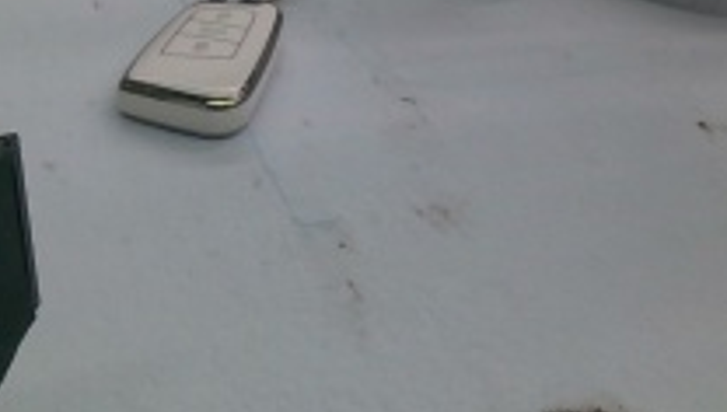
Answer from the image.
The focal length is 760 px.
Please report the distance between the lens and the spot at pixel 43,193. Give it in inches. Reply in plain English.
The spot at pixel 43,193 sits 8.0 inches from the camera.
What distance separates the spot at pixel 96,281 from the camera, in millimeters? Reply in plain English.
Along the camera's viewing axis, the spot at pixel 96,281 is 188 millimeters out.
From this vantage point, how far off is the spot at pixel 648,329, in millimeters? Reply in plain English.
Looking through the camera, the spot at pixel 648,329 is about 212 millimeters away.
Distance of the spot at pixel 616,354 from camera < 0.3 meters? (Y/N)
Y
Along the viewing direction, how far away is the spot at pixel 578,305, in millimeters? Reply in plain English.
The estimated depth of the spot at pixel 578,305 from the camera is 214 millimeters.
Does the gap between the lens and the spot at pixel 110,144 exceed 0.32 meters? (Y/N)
N
